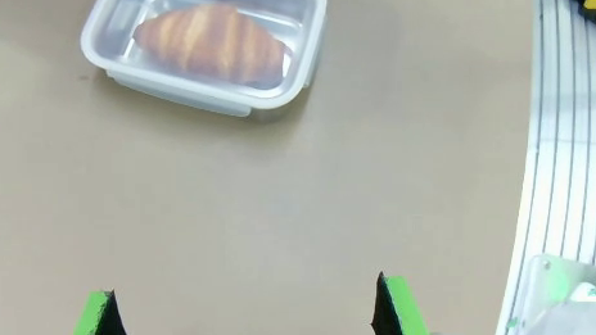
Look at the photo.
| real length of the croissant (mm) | 135 |
